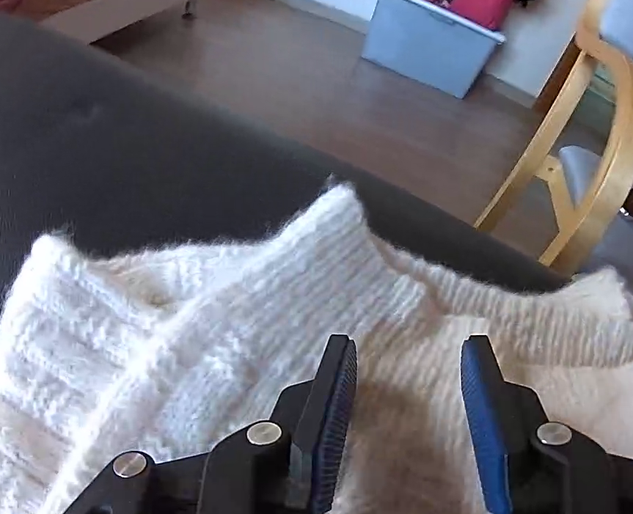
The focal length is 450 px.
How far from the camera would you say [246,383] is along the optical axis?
133 millimetres

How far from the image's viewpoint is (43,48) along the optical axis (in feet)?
0.901

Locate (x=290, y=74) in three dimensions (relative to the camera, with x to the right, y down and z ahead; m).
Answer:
(-0.111, -0.650, 1.535)

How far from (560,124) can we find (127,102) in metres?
0.695

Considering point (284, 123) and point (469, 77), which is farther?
point (469, 77)

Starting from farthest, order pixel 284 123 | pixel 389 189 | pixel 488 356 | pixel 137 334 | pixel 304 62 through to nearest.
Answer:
pixel 304 62, pixel 284 123, pixel 389 189, pixel 137 334, pixel 488 356

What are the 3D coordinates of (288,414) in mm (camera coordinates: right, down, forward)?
(-7, 33, 91)

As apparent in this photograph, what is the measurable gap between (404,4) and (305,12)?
66.2 centimetres

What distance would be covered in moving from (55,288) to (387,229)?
0.529ft

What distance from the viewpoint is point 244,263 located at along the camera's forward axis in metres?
0.159

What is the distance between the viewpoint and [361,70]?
172.3cm

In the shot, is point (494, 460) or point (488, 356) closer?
point (494, 460)

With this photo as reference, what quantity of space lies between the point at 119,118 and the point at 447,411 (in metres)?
0.232

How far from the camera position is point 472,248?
0.785 ft

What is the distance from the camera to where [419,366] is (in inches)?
5.88

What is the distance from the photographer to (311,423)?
0.278 feet

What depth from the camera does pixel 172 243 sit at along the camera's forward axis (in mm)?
192

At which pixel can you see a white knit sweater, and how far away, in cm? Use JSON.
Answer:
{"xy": [138, 361], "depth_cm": 12.9}
